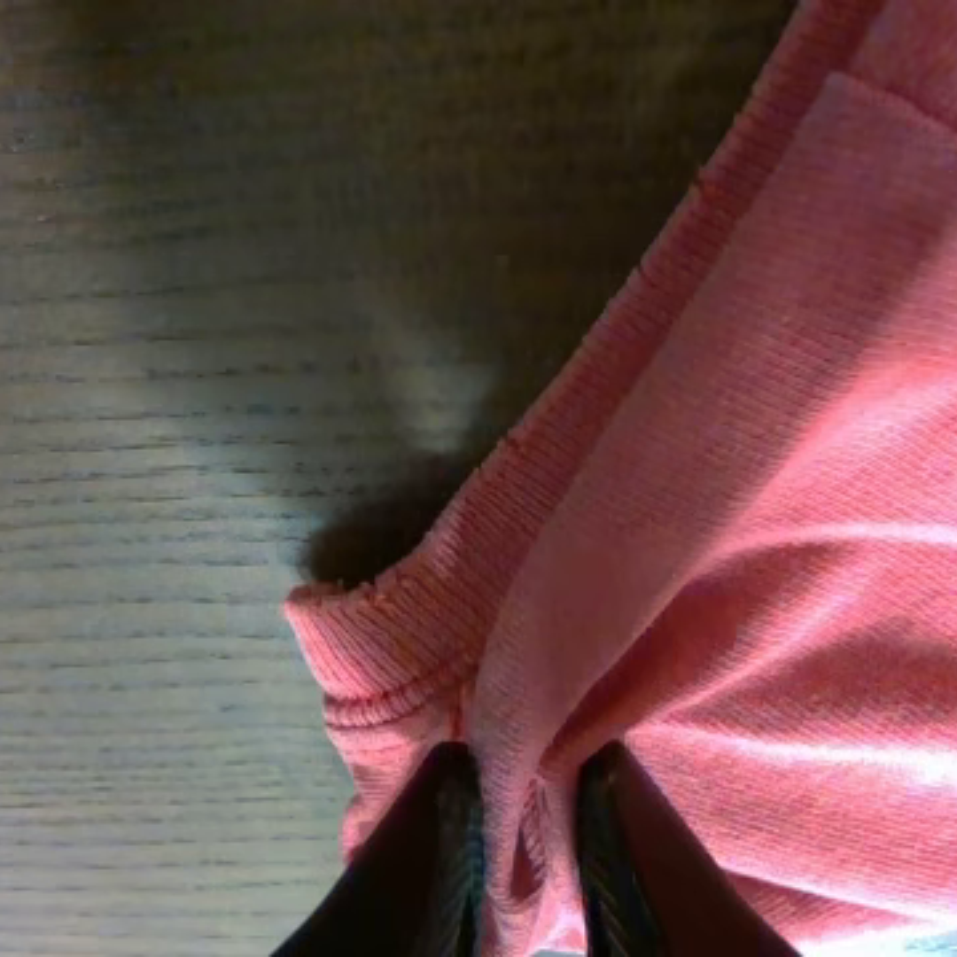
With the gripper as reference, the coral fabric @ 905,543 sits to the right.
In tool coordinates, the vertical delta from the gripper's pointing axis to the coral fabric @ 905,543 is 1 inch up.
